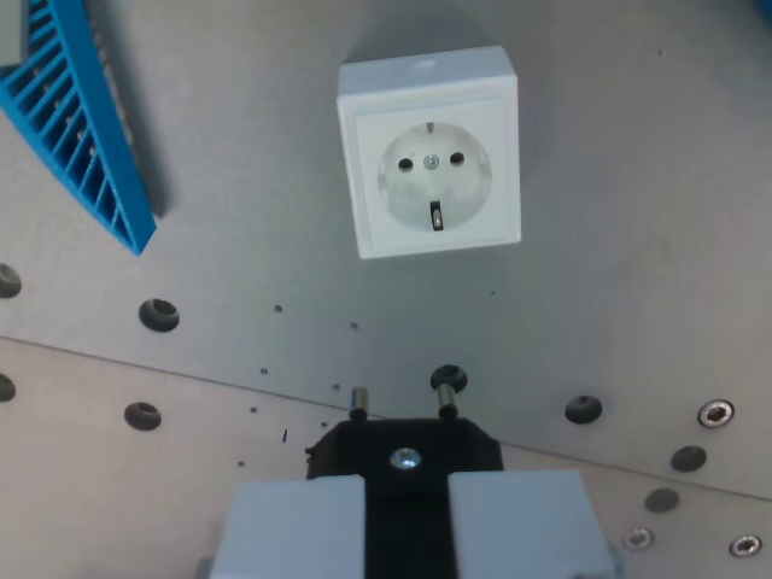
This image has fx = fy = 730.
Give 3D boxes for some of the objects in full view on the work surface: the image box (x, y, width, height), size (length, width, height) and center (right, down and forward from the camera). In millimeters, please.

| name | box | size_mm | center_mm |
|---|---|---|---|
| white power socket | [338, 47, 183, 211] | [62, 60, 51] | [17, -54, 276] |

